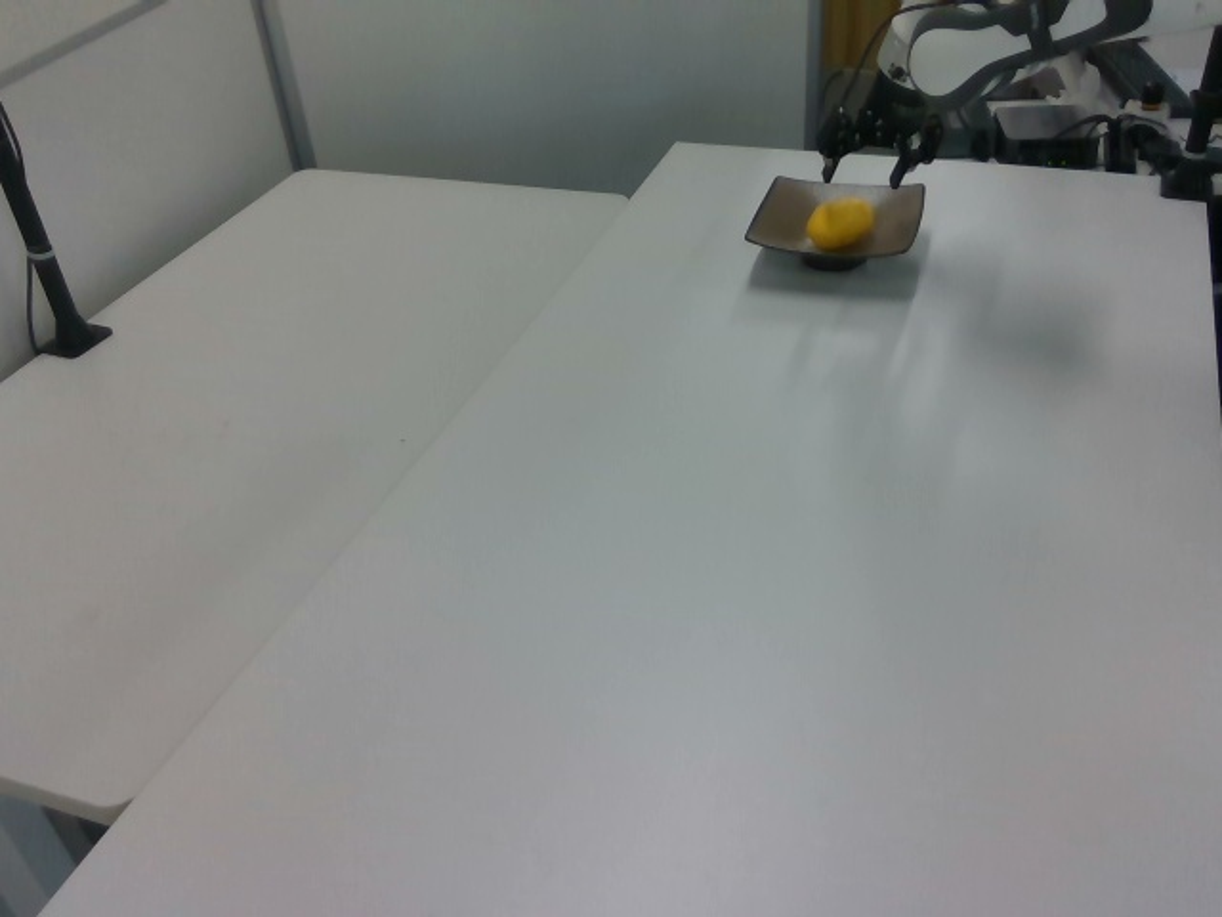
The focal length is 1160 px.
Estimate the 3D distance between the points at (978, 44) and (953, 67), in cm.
3.3
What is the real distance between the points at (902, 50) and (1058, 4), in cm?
24.6
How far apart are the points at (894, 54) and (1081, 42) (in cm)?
27.3
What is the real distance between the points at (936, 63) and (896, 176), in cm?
32.0
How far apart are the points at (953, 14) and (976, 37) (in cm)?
4.8
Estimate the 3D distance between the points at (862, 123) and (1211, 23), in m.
0.43
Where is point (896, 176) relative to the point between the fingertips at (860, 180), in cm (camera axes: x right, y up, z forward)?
4.6, 0.4, -0.3
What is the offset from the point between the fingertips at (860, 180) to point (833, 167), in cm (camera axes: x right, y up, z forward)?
-4.1, 0.8, -3.6
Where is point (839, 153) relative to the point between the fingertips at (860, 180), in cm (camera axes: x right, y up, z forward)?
-3.8, 2.0, -5.5
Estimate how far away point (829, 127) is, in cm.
143.2
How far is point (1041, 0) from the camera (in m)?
1.10
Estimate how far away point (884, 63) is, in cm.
134.9
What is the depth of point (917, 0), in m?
1.28
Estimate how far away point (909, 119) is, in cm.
138.6
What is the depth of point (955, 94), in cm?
119.8
